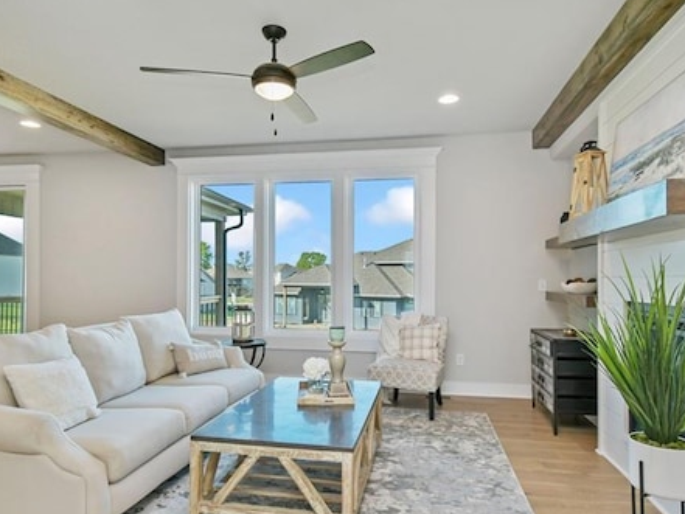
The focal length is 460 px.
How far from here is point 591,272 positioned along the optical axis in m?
4.30

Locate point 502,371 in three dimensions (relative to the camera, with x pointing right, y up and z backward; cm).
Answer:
(161, -117, -463)

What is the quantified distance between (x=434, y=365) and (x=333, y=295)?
1.46m

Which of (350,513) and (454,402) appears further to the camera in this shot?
(454,402)

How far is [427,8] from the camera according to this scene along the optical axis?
2580mm

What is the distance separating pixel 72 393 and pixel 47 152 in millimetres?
4407

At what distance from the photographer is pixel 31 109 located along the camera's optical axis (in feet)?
12.1

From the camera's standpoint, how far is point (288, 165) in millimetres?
5135

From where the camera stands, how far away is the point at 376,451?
306cm

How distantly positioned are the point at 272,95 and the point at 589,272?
3331 mm

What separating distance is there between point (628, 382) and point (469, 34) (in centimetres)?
211

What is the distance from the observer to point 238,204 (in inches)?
210

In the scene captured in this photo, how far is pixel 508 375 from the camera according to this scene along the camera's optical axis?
4.62m

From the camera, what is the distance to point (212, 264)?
17.7ft

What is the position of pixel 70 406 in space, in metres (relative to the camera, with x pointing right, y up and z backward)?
(-1.35, -0.74, -2.25)

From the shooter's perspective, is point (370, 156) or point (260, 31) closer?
point (260, 31)

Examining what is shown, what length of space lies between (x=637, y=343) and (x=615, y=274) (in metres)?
1.40

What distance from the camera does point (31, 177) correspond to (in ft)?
18.5

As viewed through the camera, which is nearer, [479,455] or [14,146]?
[479,455]

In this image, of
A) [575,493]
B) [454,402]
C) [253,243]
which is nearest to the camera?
[575,493]

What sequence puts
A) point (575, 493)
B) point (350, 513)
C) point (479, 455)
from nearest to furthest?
point (350, 513) → point (575, 493) → point (479, 455)

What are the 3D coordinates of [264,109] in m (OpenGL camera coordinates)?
(-0.68, 1.28, -4.14)

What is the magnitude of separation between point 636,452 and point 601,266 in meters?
1.70
